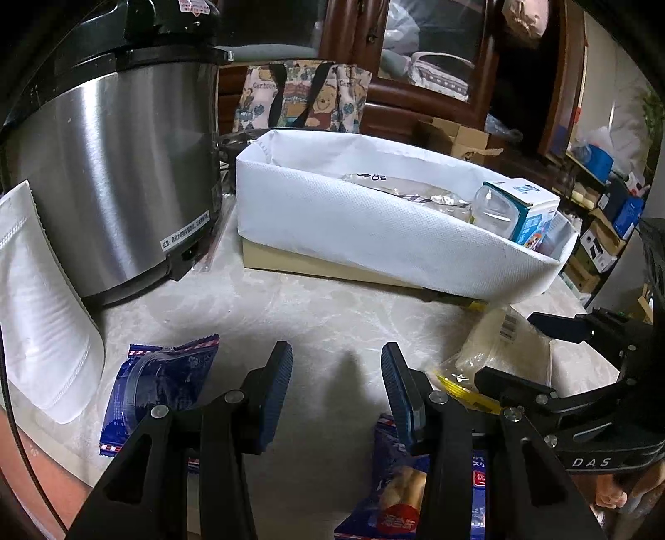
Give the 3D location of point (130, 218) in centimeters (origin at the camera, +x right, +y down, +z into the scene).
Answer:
(-14.1, -4.4, 12.9)

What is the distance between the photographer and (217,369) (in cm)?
14.4

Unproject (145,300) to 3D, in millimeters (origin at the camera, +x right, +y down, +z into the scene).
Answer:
(-163, 15, 174)

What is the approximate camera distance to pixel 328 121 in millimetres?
407

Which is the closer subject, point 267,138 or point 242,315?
point 242,315

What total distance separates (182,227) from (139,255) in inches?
1.69

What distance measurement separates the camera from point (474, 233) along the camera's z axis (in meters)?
0.15

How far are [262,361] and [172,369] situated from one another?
0.06m

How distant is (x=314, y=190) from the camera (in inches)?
5.95

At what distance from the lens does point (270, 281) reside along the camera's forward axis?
0.691 feet

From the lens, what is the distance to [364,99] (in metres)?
0.41

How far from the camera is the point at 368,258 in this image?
0.583ft

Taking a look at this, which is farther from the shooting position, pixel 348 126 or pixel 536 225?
pixel 348 126

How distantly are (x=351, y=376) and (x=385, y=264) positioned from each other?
0.264 ft

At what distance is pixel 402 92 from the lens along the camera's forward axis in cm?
47.3

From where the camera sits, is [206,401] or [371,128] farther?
[371,128]

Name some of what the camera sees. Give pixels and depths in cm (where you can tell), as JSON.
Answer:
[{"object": "white bag", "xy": [38, 299]}, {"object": "dark wood cabinet", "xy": [437, 58]}, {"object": "barcode", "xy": [508, 325], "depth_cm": 14.8}, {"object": "white fabric bin", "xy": [353, 220], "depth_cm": 16.0}, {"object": "steel pressure cooker", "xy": [112, 187]}, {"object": "cartoon tote bag", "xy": [304, 96], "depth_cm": 38.2}]

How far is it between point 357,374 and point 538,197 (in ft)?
0.79
